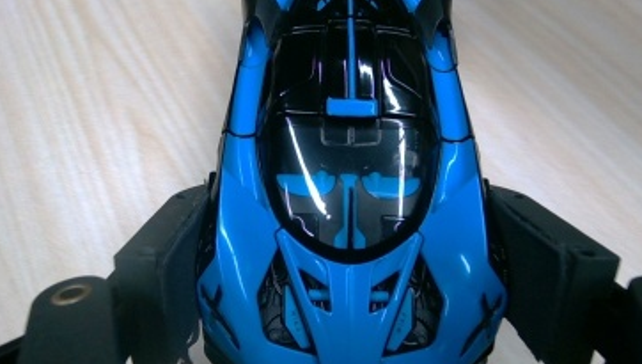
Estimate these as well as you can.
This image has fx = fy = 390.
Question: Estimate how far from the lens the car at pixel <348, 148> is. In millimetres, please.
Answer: Its depth is about 79 mm.

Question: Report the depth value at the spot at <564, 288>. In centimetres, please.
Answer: That's 6.5 cm.

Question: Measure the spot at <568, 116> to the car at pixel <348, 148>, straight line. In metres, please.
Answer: ~0.104 m

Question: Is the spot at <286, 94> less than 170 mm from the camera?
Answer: Yes

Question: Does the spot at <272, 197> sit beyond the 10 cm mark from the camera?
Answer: No

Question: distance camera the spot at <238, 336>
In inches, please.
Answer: Depth: 2.8 in.

